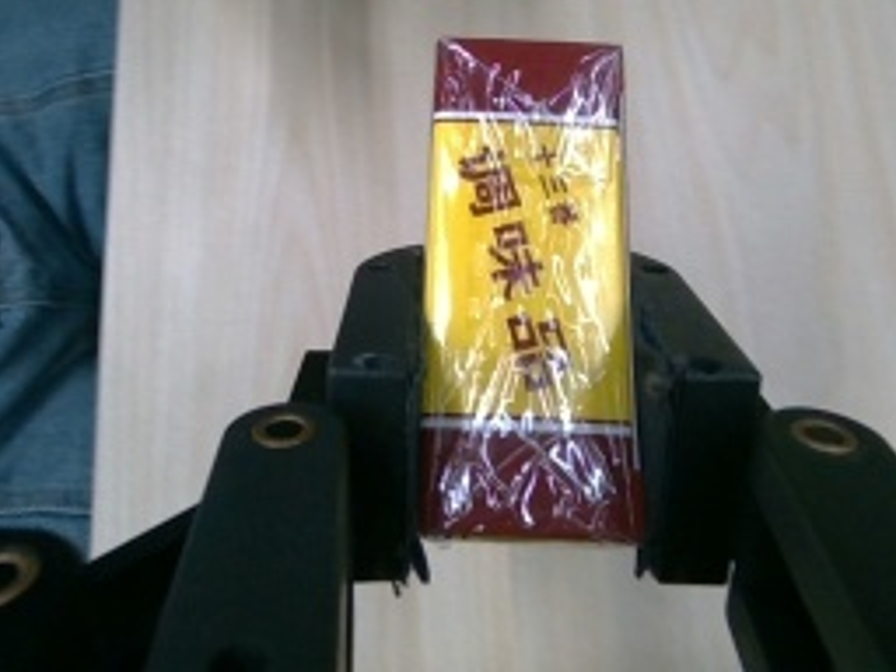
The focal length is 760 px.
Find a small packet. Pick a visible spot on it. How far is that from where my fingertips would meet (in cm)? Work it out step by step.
Where the fingertips would meet: at (492, 296), depth ≈ 11.2 cm
Small packet: at (530, 474), depth ≈ 8.4 cm
Forward = object depth - fingertip depth = 8.4 - 11.2 = -2.8 cm
Right of the fingertips ≈ 0.2 cm
Down from the fingertips ≈ 1.8 cm
Straight-line distance = √(forward² + right² + down²) = √((-2.8)² + 0.2² + 1.8²) = 3.3 cm
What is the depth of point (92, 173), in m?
0.399
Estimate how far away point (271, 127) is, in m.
0.289
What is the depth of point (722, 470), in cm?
7.7
